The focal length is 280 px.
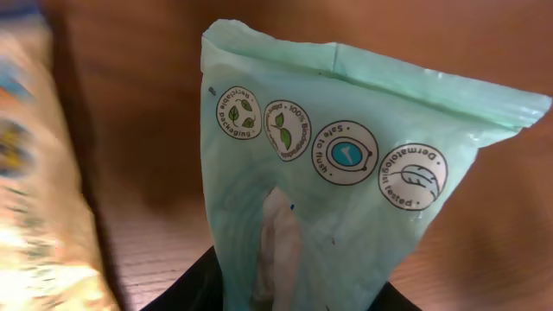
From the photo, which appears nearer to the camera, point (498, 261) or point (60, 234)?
point (60, 234)

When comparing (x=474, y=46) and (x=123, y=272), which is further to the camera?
(x=474, y=46)

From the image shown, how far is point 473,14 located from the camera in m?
0.26

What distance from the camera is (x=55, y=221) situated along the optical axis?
111 mm

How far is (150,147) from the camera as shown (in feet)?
0.50

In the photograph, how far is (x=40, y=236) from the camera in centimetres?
10.7

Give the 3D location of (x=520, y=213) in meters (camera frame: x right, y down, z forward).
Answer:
(0.246, 0.059, 0.282)

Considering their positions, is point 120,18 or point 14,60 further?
point 120,18

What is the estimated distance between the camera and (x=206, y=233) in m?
0.16

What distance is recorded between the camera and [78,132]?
13.9cm

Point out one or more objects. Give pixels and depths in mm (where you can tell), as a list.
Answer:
- bag (35, 173): 106 mm
- pale green pouch (346, 199)

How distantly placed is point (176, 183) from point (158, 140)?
1.02 inches

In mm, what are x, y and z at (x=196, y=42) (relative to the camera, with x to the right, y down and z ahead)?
(-48, -66, 163)

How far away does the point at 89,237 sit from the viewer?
125 mm

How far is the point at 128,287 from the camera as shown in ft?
0.48

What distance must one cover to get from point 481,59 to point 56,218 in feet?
1.13

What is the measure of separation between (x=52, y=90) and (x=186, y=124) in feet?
0.20
